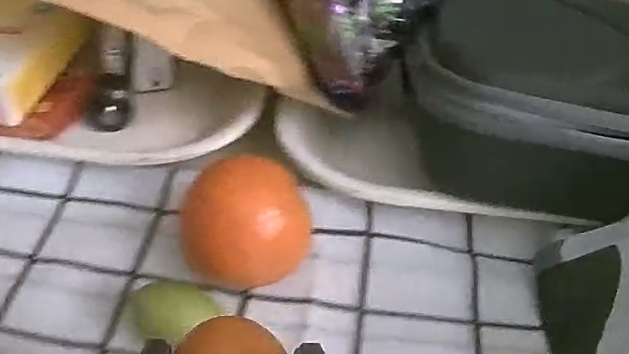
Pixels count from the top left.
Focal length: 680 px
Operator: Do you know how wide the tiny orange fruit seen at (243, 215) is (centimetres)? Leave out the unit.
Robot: 4.8
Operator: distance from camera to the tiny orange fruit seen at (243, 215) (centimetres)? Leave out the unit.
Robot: 24.4
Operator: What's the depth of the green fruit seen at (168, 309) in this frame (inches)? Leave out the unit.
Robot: 9.2
